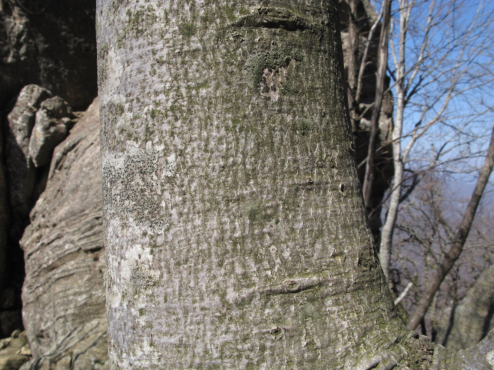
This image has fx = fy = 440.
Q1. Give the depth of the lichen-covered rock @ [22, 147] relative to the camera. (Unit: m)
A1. Approx. 1.611 meters.

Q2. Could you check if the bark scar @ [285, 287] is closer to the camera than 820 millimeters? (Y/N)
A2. Y.

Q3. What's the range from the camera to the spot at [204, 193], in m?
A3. Approx. 0.541 meters.

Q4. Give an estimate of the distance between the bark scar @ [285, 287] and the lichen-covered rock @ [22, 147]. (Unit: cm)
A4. Approx. 140.7 centimeters.

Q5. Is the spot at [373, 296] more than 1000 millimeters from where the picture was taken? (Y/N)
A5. N.

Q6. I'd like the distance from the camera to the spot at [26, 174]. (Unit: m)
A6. Approx. 1.611 meters.

